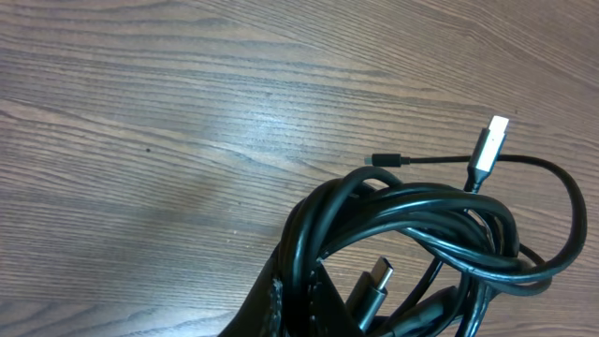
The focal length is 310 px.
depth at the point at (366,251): 35.1 centimetres
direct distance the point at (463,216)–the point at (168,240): 25.7 centimetres
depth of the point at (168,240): 28.6 centimetres
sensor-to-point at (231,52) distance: 29.9 centimetres
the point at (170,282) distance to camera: 28.7 centimetres
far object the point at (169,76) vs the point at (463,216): the point at (169,76)
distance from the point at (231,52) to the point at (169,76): 6.3 centimetres
